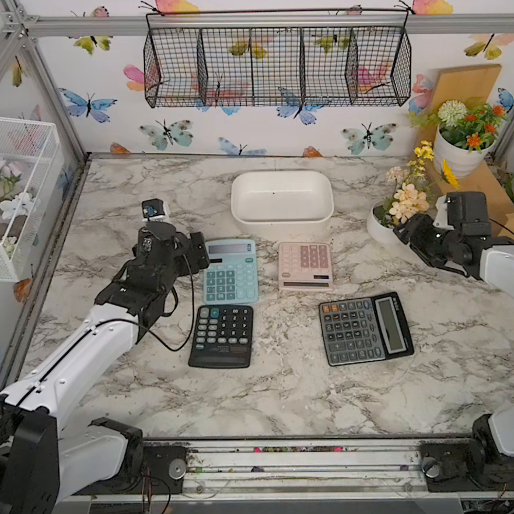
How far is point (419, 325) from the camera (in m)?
0.922
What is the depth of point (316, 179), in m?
1.102
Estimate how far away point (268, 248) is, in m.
1.045
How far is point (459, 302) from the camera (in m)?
0.959
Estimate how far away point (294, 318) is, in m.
0.933
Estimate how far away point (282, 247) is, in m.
1.029
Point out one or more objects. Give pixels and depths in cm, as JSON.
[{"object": "black calculator dark keys", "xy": [220, 336], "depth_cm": 88.2}]
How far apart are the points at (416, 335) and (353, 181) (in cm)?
43.1
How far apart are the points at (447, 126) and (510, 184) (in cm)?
33.5
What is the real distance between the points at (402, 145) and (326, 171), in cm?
22.6
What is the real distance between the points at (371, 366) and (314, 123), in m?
0.623
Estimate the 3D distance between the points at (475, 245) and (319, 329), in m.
0.369
